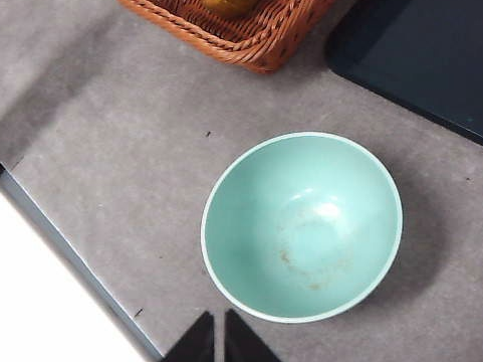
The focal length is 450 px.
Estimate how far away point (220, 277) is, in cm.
28.4
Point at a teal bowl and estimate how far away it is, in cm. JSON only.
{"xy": [303, 215], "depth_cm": 32.5}
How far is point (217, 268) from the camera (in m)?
0.287
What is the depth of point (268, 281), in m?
0.312
